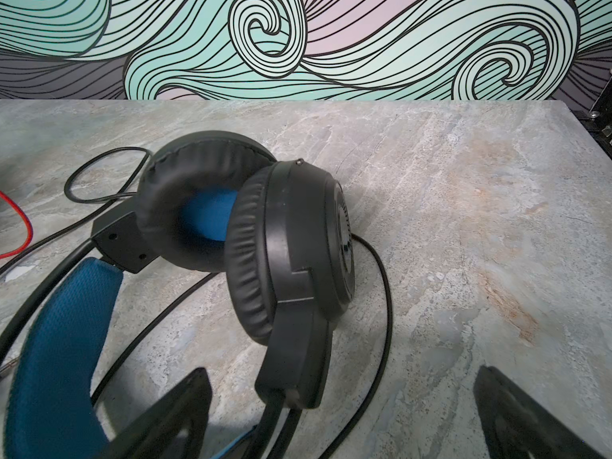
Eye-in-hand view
the surface at (448, 10) depth (from camera) = 31.2 centimeters
point-to-point distance the surface at (562, 166)–the surface at (448, 10) = 22.4 centimeters
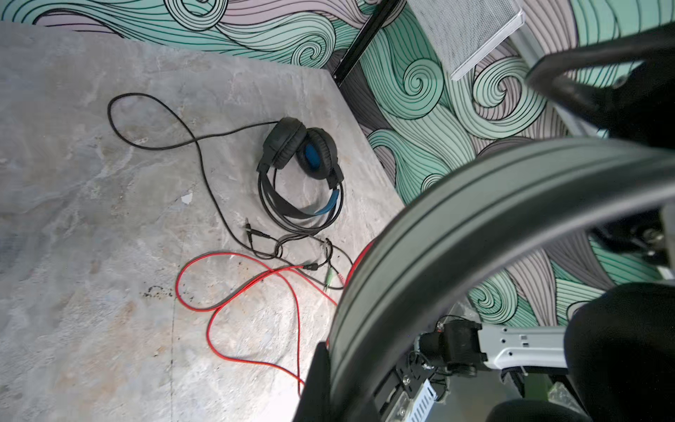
the surface at (511, 343) depth (from camera) = 39.8 centimeters
point-to-point distance the surface at (161, 200)–the surface at (328, 218) = 29.8 centimeters
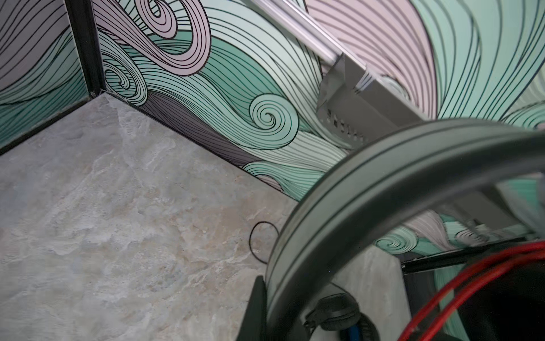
the surface at (350, 42) depth (from camera) = 34.2 centimeters
point-to-point distance the surface at (442, 231)–the surface at (436, 73) = 50.3 centimeters
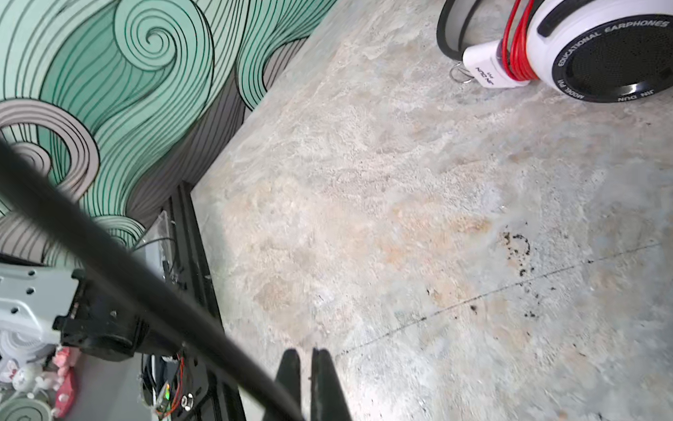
the surface at (512, 84) depth (from camera) = 28.5 centimeters
point-to-point distance the surface at (512, 84)–the surface at (88, 3) = 57.1 centimeters
